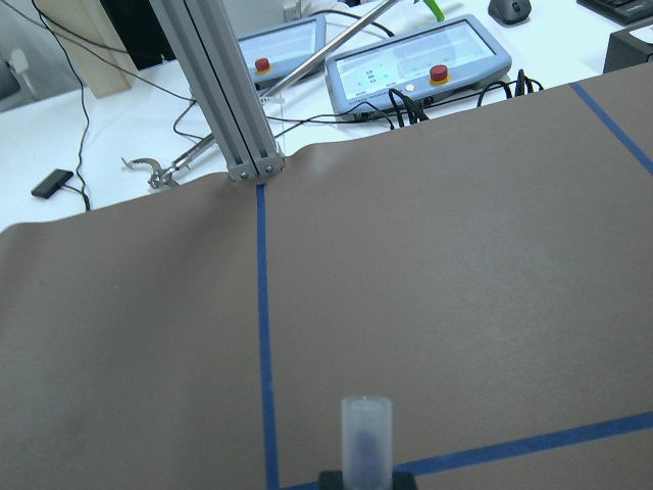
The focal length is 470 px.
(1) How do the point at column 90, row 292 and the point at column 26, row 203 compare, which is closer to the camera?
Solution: point at column 90, row 292
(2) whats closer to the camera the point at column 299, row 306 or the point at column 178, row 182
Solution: point at column 299, row 306
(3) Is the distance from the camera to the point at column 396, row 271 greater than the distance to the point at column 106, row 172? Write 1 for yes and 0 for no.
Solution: 0
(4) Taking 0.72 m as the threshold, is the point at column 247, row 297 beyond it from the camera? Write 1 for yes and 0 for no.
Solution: 0
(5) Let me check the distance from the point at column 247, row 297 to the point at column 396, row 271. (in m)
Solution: 0.149
